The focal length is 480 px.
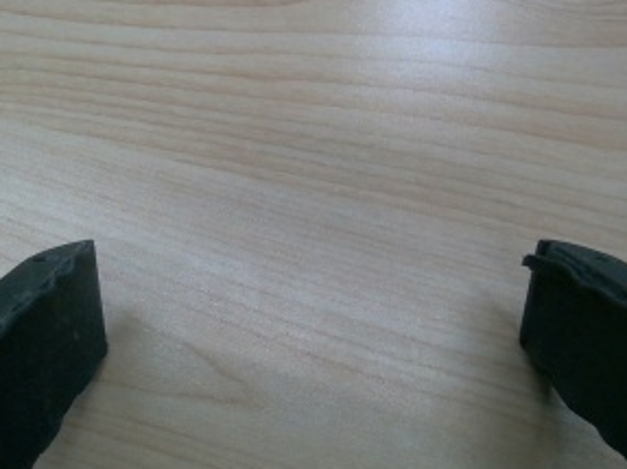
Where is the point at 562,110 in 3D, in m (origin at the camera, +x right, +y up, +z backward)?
(0.069, 0.035, -0.137)

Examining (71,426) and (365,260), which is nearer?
(71,426)

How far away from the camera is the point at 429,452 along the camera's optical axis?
3.90 inches

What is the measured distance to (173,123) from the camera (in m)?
0.128

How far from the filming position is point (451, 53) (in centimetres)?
14.4

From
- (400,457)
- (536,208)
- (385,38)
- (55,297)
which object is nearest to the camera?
(55,297)

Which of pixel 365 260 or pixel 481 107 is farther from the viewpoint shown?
pixel 481 107

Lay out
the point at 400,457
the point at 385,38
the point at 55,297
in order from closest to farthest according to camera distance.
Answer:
the point at 55,297 < the point at 400,457 < the point at 385,38

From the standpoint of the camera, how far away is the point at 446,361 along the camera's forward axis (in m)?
0.107

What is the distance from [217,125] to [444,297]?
7.3 centimetres

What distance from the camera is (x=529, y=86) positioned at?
0.461 ft

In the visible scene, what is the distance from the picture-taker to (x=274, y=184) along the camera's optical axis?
12.2 cm

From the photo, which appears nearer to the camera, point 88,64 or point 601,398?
point 601,398

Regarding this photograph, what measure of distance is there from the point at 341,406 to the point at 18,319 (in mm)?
66

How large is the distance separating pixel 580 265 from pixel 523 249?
0.131ft

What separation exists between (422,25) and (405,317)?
0.093 m

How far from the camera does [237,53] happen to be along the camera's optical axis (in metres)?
0.136

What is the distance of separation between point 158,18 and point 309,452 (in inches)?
4.99

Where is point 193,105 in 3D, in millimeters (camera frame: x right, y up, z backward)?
(-34, 36, -130)

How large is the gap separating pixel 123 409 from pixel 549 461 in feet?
0.260

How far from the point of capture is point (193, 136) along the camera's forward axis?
12.6cm

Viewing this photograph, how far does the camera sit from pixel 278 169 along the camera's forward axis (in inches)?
4.88

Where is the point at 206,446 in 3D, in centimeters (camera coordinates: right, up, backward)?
(-2.2, -4.4, -9.6)
